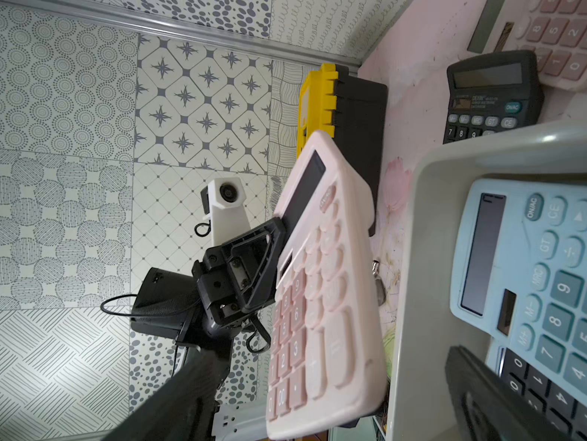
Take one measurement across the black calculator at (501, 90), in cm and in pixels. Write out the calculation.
Physical size ≈ 11.1 cm
Opposite edges: (449, 101), (540, 83)
Apparent size = √((540 − 449)² + (101 − 83)²) = 93 px
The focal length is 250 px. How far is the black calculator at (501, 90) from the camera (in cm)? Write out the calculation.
Depth = focal length × physical size ÷ apparent size = 250 × 11.1 ÷ 93 = 29.8 cm
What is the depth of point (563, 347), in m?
0.159
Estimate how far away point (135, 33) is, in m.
0.630
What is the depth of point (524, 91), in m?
0.245
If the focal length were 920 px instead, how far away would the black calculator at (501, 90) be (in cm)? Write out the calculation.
Depth = focal length × physical size ÷ apparent size = 920 × 11.1 ÷ 93 = 109.8 cm
